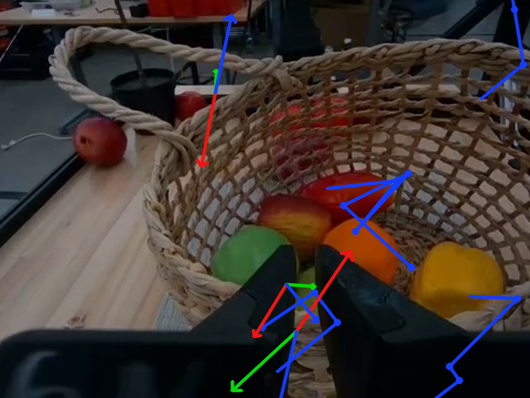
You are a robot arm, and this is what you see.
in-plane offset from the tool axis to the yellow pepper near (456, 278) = 14 centimetres right; 10 centimetres down
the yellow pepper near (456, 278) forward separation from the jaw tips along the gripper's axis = 16 centimetres
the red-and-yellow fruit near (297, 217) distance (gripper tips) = 22 centimetres
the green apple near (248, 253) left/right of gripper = left
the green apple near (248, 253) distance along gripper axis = 17 centimetres
